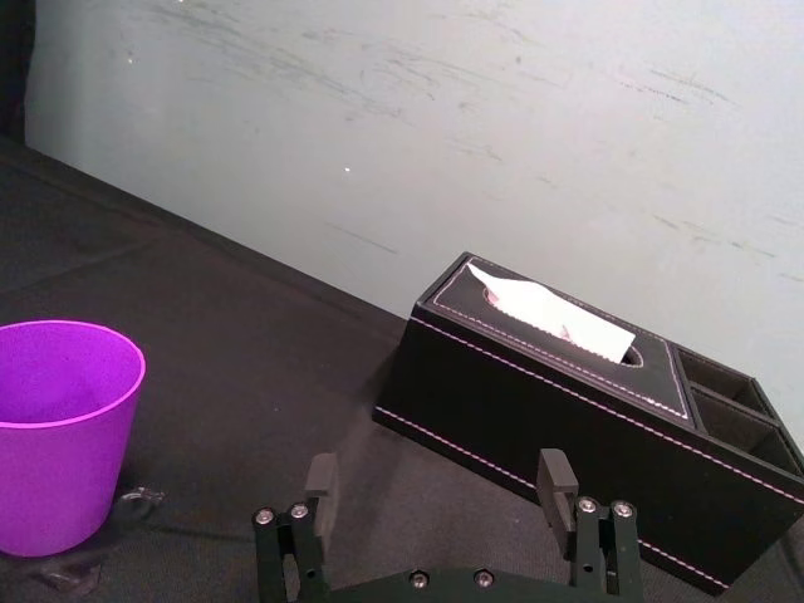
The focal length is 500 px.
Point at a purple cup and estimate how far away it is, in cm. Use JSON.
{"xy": [70, 376], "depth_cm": 21.6}
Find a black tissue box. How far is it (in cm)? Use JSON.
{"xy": [666, 430], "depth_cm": 27.1}
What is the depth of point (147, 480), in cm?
24.8
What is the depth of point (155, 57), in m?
0.749
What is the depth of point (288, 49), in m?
0.679
